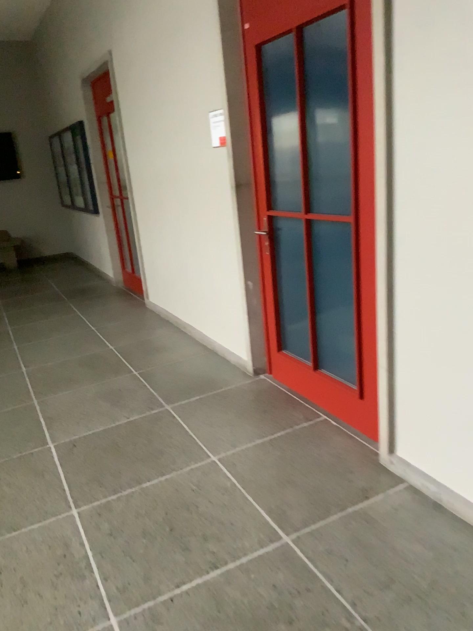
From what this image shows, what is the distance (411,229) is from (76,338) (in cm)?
341

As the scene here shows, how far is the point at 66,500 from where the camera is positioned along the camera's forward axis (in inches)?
94.3

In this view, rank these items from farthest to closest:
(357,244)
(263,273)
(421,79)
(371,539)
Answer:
(263,273) > (357,244) > (371,539) > (421,79)

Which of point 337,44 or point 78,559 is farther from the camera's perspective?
point 337,44

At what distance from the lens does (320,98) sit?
13.1 feet

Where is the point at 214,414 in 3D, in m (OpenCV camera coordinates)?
(-0.12, 0.62, 3.05)

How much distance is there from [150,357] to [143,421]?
103cm

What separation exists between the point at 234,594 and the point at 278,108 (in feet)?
10.9

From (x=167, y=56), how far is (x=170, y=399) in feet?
7.93

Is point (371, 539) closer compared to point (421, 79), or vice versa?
point (421, 79)

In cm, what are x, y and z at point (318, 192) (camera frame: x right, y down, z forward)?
(65, -92, 412)

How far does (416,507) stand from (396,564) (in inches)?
13.4

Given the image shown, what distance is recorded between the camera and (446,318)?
1943mm

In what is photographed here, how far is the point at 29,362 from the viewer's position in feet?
13.7

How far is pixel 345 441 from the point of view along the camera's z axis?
104 inches

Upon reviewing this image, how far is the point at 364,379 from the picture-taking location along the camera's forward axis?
2.55 m

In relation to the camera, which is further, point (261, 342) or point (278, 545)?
point (261, 342)

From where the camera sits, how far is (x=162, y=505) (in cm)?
229

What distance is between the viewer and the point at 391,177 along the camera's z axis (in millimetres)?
2039

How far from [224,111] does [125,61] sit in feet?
6.53

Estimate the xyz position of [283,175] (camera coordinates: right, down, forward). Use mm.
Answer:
(352, -982, 3838)

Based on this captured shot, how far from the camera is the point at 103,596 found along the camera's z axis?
1.84 metres

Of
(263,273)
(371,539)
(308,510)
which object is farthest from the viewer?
(263,273)
